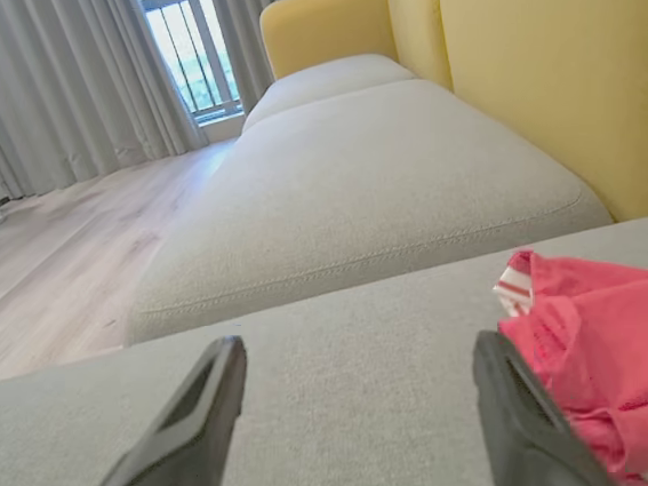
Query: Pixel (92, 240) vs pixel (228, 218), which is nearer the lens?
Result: pixel (228, 218)
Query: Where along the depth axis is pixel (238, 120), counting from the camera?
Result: 373.7 centimeters
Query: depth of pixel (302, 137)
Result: 105.6 centimeters
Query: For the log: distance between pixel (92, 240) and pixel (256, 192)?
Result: 174.2 centimeters
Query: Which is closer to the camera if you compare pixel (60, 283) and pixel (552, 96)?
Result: pixel (552, 96)
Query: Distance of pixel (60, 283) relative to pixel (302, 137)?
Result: 126.8 centimeters
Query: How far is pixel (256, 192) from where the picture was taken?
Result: 78.7 centimeters
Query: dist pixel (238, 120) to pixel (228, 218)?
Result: 313.1 centimeters
